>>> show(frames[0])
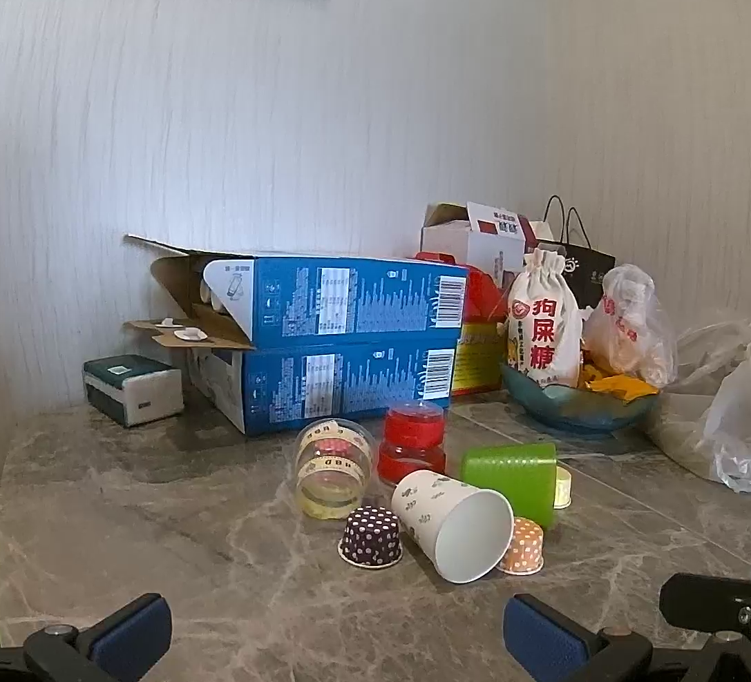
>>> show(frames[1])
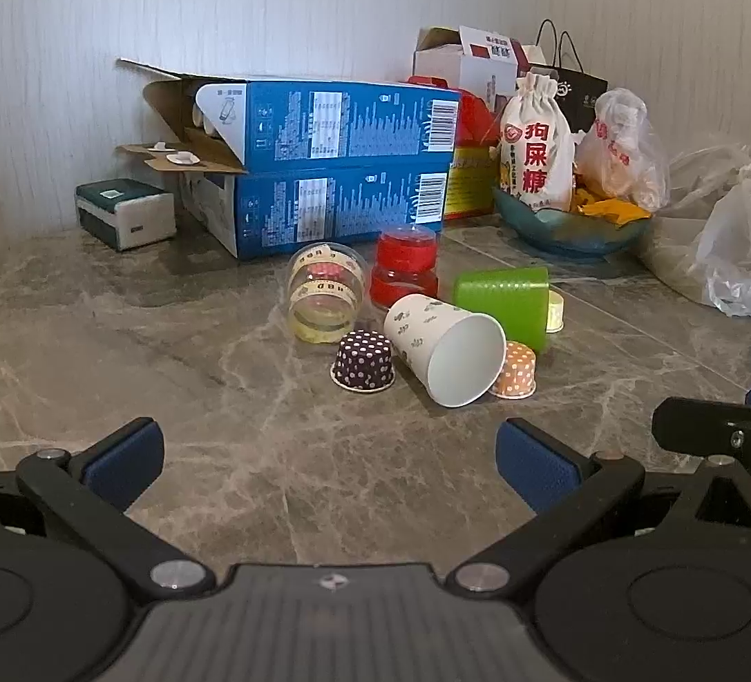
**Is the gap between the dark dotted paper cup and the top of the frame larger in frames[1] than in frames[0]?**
no

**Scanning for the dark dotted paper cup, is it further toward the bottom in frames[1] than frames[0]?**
no

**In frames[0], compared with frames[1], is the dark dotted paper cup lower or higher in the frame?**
lower

